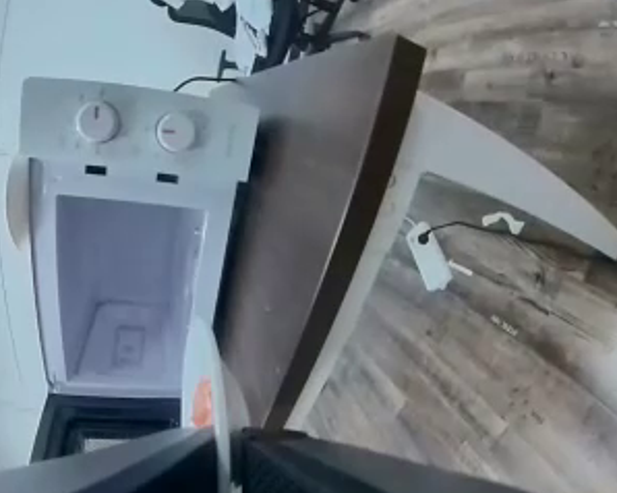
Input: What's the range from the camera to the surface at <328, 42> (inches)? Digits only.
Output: 57.5
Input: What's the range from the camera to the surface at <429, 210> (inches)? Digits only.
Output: 41.2
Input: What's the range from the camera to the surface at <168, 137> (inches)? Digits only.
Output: 10.1
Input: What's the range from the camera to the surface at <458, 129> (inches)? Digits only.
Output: 9.0
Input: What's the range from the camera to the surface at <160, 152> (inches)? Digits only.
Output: 10.8
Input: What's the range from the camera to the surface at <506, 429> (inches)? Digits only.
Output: 27.8
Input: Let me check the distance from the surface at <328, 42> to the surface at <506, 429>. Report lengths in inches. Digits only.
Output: 67.0
